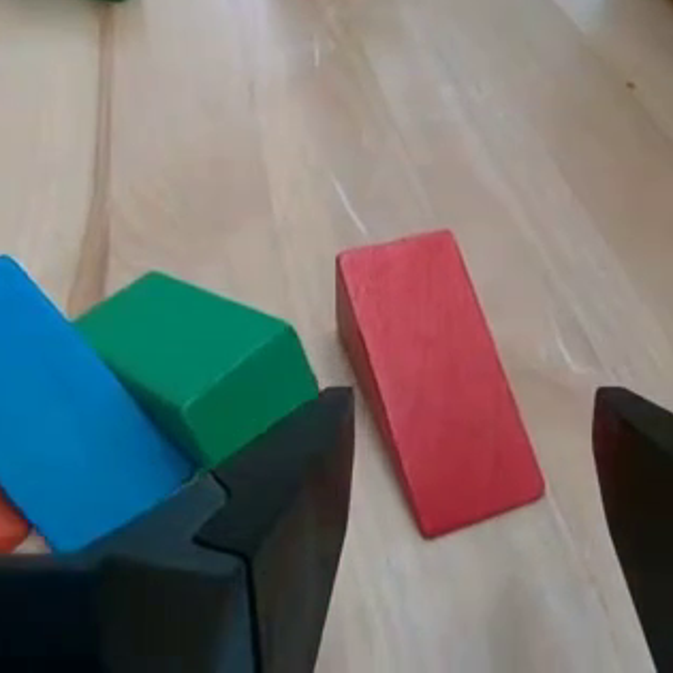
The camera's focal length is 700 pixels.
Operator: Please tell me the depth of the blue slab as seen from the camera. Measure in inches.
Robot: That's 5.5 inches.
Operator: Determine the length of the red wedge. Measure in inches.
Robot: I'd put the red wedge at 2.5 inches.
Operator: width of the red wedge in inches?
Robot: About 1.2 inches, judging by the image.
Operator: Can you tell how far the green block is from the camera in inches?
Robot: About 5.6 inches.
